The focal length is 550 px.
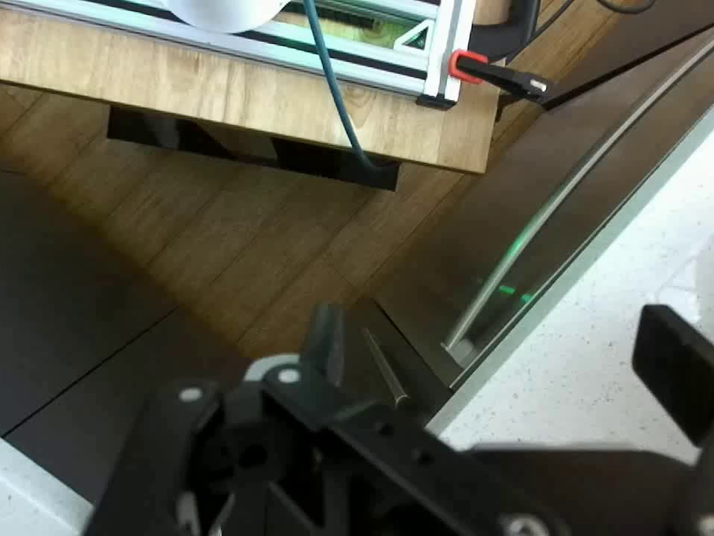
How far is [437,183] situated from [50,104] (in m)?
0.940

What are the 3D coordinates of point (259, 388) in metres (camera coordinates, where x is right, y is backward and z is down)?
(-0.020, -0.116, 0.025)

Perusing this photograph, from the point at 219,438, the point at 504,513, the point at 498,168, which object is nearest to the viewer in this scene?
the point at 504,513

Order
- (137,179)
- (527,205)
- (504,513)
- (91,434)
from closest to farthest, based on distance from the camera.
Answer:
(504,513)
(91,434)
(527,205)
(137,179)

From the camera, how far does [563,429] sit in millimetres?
473

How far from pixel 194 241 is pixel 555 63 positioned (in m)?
1.021

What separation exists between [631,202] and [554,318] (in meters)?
0.130

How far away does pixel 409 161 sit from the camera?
0.637 m

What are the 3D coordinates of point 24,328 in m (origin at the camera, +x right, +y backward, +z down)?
(-0.408, -0.696, 0.075)

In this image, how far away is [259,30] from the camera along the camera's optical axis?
0.591 metres

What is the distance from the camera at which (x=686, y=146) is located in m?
0.473

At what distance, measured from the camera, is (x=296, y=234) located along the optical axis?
1.404 meters

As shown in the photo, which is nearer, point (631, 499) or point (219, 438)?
point (631, 499)

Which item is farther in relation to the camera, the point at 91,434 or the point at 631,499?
the point at 91,434

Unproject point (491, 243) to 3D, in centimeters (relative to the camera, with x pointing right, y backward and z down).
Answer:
(19.2, -77.1, -3.6)

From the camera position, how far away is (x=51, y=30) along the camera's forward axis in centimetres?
58.7

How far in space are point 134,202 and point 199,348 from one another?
16.59 inches

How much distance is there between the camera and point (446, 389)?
0.525 meters

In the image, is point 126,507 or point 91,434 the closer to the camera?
point 126,507

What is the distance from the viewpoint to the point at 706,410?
12.3 cm

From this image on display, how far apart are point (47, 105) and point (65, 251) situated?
0.455 m

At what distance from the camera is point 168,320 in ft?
3.885

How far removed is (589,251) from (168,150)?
1124 millimetres
